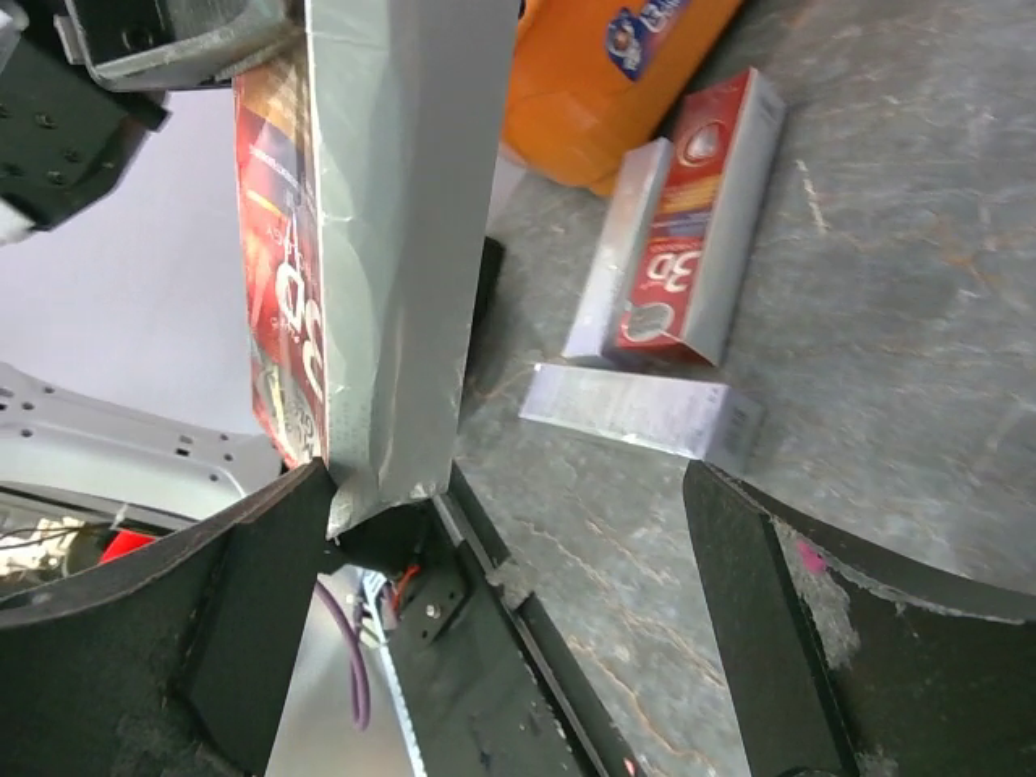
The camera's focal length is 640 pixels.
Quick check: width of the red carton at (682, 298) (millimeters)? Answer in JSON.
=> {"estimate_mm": 61}
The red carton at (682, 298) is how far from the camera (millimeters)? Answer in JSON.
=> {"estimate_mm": 380}
